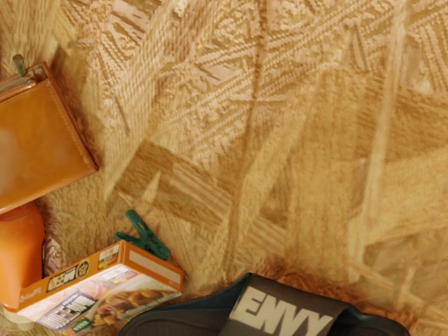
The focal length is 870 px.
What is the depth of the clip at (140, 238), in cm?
77.4
